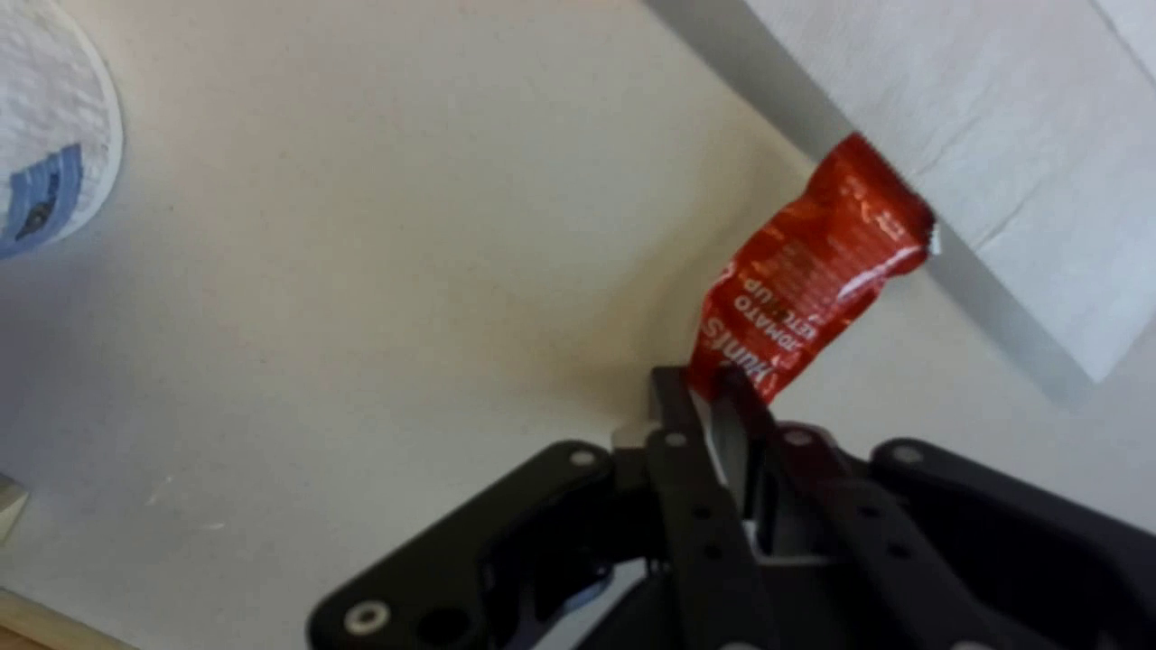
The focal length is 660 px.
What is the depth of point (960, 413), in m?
0.178
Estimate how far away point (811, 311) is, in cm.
14.9
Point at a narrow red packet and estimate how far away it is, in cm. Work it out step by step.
Pixel: (844, 240)
Edge pixels: (752, 235), (842, 330)
Apparent size = √((842 - 752)² + (330 - 235)²) = 131 px
Actual size ≈ 3.0 cm
Distance = focal length · actual size / apparent size = 660 · 3.0 / 131 = 15.1 cm
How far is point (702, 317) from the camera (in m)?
0.159
